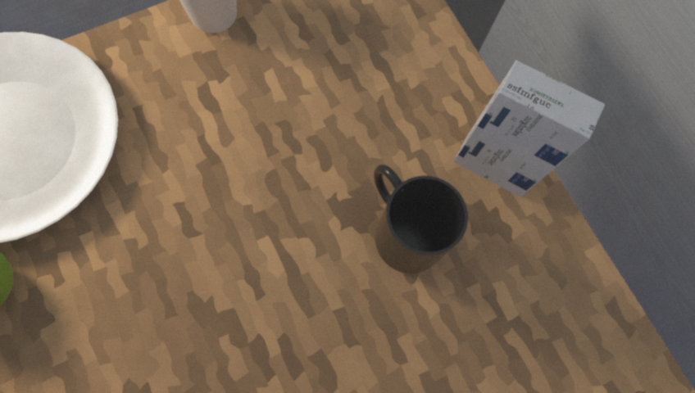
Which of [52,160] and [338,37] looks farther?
[338,37]

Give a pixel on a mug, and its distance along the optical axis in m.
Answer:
[418, 220], 0.615 m

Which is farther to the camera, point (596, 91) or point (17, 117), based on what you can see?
point (596, 91)

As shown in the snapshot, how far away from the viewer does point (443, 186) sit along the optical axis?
531 mm

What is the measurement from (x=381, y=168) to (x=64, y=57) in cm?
39.2

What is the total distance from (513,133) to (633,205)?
679 millimetres

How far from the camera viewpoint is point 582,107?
0.481 m

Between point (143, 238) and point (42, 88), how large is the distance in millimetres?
220

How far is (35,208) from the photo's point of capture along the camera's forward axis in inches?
23.18

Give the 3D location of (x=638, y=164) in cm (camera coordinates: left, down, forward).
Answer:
(-53.1, -5.9, 100.8)

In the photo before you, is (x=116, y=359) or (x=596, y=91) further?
(x=596, y=91)

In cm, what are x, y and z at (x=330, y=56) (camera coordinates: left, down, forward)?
(2.1, -17.2, 67.6)

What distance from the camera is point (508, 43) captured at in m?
1.224

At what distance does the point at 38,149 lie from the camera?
0.616 meters

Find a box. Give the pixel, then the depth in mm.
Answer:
(528, 129), 508 mm

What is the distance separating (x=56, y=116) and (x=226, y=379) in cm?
35.2

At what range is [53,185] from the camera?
1.976 feet

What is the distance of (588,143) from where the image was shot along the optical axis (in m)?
1.116

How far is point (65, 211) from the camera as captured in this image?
0.577m
